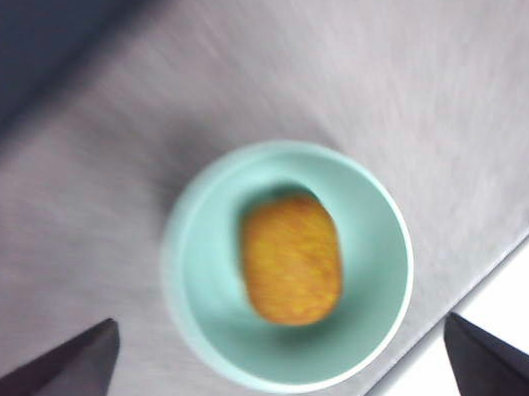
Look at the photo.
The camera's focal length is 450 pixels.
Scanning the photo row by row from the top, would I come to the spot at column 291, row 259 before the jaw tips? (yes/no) Yes
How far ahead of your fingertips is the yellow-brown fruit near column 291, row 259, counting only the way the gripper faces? 10.3 centimeters
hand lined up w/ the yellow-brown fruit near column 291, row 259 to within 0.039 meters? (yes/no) Yes
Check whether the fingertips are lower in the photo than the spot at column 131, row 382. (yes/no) No
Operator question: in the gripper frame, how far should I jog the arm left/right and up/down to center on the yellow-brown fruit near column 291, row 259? Right 0.3 centimeters, down 2.8 centimeters
